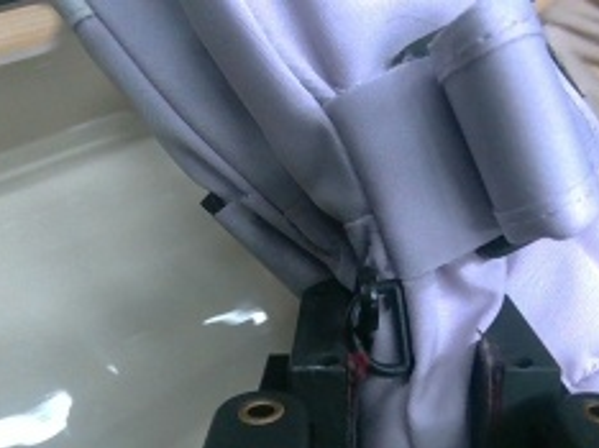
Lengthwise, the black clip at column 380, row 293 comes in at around 1.6 cm.
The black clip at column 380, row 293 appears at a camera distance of 8.3 cm.
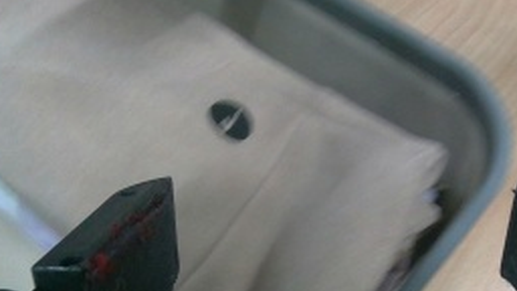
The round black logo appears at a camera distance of 14.6 cm.
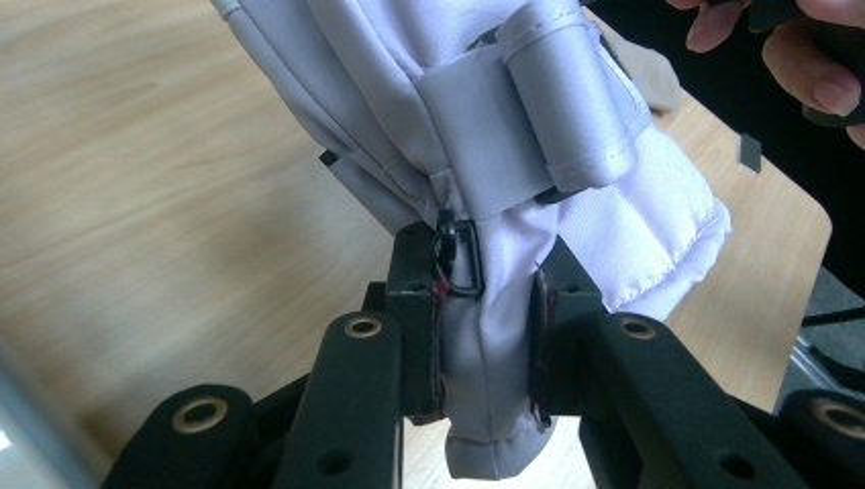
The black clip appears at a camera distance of 8.4 cm.
